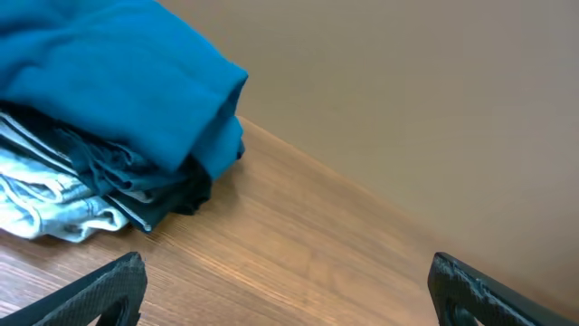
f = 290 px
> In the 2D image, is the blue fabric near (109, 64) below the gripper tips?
No.
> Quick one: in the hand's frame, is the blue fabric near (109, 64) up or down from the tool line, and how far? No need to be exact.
Up: 4 cm.
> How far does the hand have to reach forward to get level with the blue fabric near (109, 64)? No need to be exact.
20 cm.
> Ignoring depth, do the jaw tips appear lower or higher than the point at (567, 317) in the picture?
Higher.
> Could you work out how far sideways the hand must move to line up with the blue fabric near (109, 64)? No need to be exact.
Left: 16 cm.
